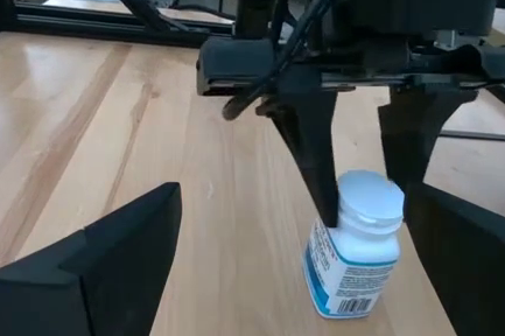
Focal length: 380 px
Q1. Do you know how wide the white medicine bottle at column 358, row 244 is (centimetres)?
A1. 4.8 centimetres.

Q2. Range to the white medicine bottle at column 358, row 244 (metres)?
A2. 0.198 metres.

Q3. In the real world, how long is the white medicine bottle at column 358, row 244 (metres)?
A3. 0.090 metres.

